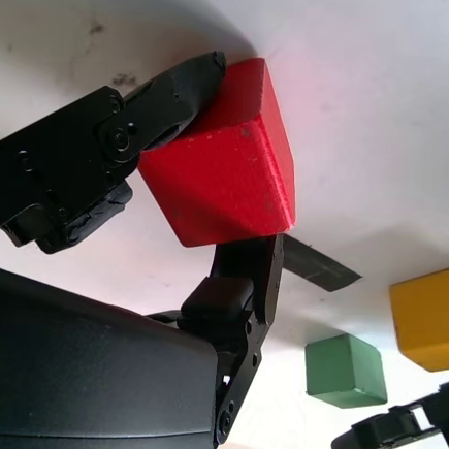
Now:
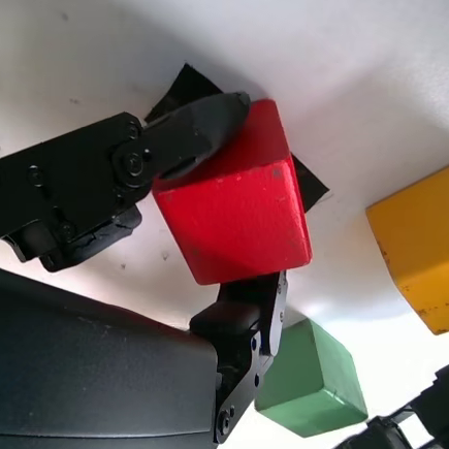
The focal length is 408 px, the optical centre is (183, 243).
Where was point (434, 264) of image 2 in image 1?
[427, 344]
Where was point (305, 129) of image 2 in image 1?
[345, 250]
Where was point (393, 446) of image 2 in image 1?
[405, 427]
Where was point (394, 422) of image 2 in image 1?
[408, 409]
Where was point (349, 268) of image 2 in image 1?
[377, 311]
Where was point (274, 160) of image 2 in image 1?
moved
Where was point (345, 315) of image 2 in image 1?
[375, 333]
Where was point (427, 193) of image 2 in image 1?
[431, 286]
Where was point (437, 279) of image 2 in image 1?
[429, 351]
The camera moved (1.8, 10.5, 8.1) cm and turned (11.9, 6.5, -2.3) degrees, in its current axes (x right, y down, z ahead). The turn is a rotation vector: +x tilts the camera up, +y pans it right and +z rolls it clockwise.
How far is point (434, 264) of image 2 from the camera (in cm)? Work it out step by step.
Same point in image 1: (427, 344)
Lens distortion: small
With the camera's turn undone = (427, 344) rotated by (-11.9, -6.5, 2.3) degrees = (378, 440)
Shift in y = 440 − 264 = 176 px
Pixels from centre = 440 − 243 = 197 px
Depth = (focal length × move down − pixels from centre × move ahead) / shift = (408 × 10.5 − 197 × 8.1) / 176 = (4284 − 1595.7) / 176 = 2688.3 / 176 = 15.3 cm
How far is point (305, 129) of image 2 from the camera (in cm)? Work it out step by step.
Same point in image 1: (345, 250)
Lens distortion: small
With the camera's turn undone = (345, 250) rotated by (-11.9, -6.5, 2.3) degrees = (295, 340)
Shift in y = 340 − 129 = 211 px
Pixels from centre = 340 − 243 = 97 px
Depth = (focal length × move down − pixels from centre × move ahead) / shift = (408 × 10.5 − 97 × 8.1) / 211 = (4284 − 785.7) / 211 = 3498.3 / 211 = 16.6 cm
